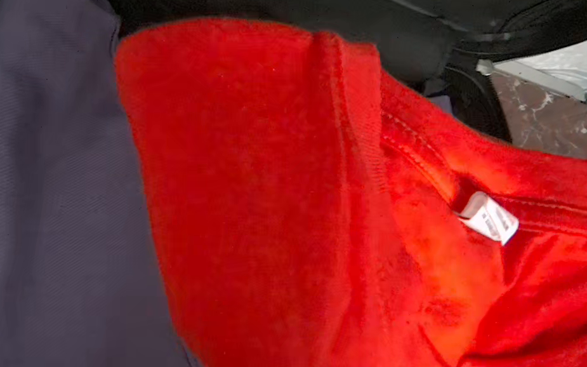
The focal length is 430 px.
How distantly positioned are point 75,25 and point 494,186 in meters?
0.199

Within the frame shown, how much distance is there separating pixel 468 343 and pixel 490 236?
40 millimetres

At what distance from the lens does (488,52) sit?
32.6 cm

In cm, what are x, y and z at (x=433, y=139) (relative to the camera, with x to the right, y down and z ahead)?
(4.9, -1.5, 15.2)

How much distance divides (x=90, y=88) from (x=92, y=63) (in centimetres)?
1.3

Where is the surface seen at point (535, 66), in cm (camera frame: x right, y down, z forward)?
(35.2, -16.0, 61.6)

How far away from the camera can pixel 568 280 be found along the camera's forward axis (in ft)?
0.569

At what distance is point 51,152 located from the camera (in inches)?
8.08

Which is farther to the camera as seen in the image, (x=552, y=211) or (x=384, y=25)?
(x=384, y=25)

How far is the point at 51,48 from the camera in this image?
0.632ft

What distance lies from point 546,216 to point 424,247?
5.6cm

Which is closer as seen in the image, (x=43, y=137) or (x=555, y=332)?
(x=555, y=332)

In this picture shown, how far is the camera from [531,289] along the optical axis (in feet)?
0.568

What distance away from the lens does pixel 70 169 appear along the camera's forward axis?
21.7 cm

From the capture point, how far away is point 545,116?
0.576 meters

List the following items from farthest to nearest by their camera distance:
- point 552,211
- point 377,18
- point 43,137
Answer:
point 377,18
point 43,137
point 552,211

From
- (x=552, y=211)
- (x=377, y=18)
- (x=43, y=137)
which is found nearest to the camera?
(x=552, y=211)

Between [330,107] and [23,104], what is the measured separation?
0.151 meters

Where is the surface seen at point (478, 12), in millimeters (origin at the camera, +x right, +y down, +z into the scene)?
(130, -114, 296)

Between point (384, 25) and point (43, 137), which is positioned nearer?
point (43, 137)

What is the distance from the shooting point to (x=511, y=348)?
0.177 meters

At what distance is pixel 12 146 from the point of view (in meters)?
0.179
